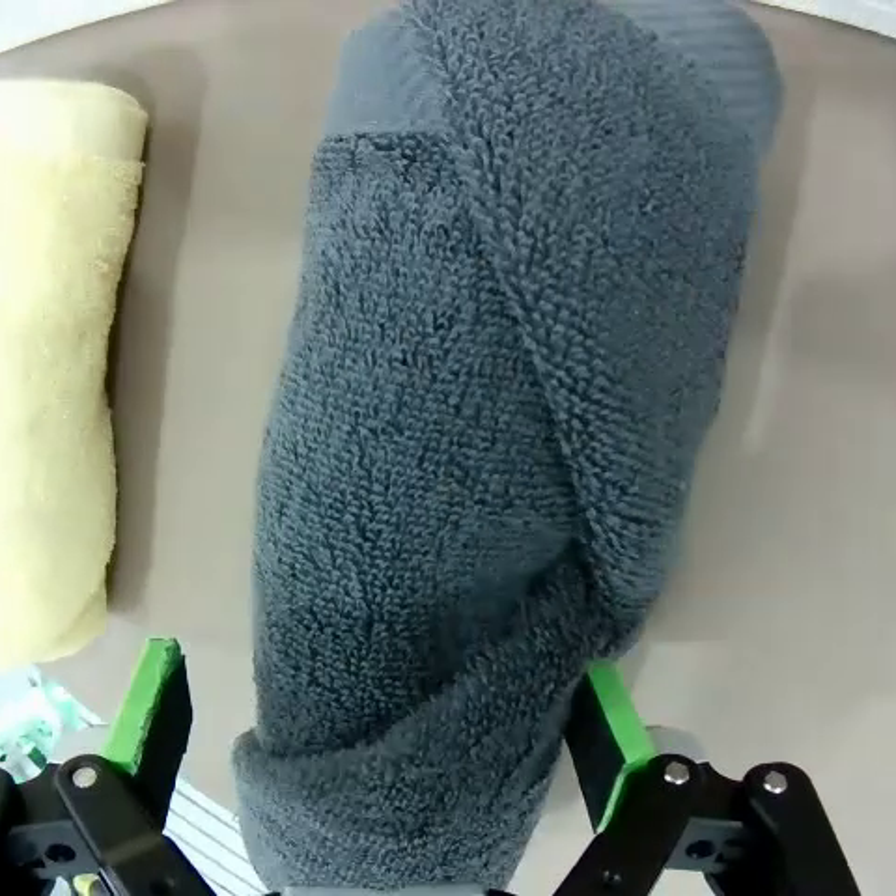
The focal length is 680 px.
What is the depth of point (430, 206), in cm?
9.9
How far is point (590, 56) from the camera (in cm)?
8.5
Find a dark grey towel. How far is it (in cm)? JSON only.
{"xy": [493, 430], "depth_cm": 10.6}
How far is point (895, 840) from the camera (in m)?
0.143
